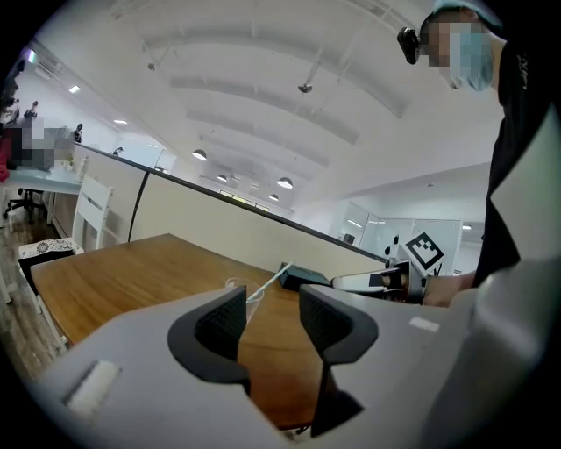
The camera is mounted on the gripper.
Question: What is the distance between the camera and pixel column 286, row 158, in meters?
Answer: about 4.406 meters

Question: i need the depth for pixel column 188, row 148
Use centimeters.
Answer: about 393.9 centimeters

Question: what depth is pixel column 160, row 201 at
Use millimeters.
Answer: about 554 millimeters

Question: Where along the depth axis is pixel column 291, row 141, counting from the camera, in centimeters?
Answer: about 363.2 centimeters

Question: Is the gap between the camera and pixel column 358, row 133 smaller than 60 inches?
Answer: no

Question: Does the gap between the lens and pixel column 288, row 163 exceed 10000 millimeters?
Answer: no

